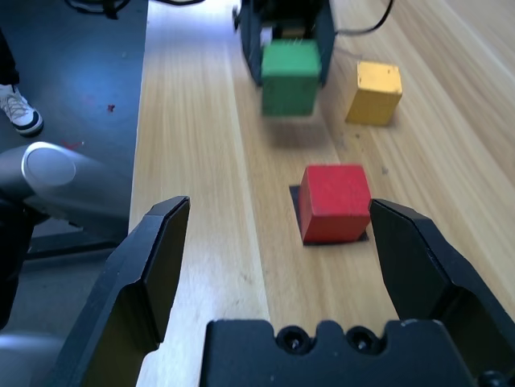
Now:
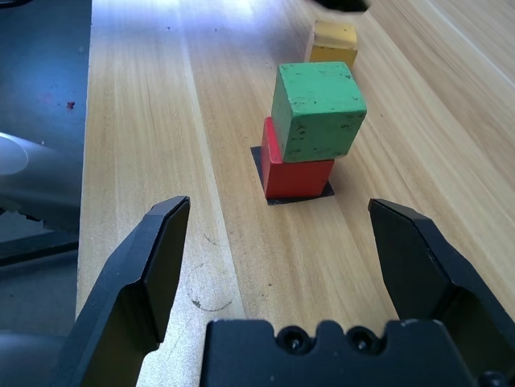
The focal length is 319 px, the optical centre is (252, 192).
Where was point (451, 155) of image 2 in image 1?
[491, 206]
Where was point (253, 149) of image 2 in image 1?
[291, 188]
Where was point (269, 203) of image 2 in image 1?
[304, 245]
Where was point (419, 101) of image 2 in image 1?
[461, 146]
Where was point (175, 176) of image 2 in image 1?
[215, 211]
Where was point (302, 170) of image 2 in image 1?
[340, 219]
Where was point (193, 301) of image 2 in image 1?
hidden
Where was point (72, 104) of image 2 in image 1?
[112, 107]
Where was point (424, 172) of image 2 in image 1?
[462, 223]
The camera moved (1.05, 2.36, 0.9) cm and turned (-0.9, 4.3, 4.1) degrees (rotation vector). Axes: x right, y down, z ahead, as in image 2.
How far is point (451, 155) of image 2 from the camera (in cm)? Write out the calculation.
In image 1: (491, 206)
Lens distortion: small
With the camera's turn undone = (491, 206) rotated by (0.9, -4.3, -4.1) degrees = (456, 185)
Disparity in y = 185 − 155 = 30 px
Pixels from centre = 185 − 192 = -7 px
Depth = (focal length × move down − pixels from centre × move ahead) / disparity = (319 × 2.36 − (-7) × 0.9) / 30 = (752.84 − (-6.3)) / 30 = 759.14 / 30 = 25.3 cm
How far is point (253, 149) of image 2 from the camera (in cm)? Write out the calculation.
In image 1: (291, 188)
Lens distortion: small
With the camera's turn undone = (291, 188) rotated by (0.9, -4.3, -4.1) degrees = (266, 181)
Disparity in y = 181 − 149 = 32 px
Pixels from centre = 181 − 192 = -11 px
Depth = (focal length × move down − pixels from centre × move ahead) / disparity = (319 × 2.36 − (-11) × 0.9) / 32 = (752.84 − (-9.9)) / 32 = 762.74 / 32 = 23.8 cm
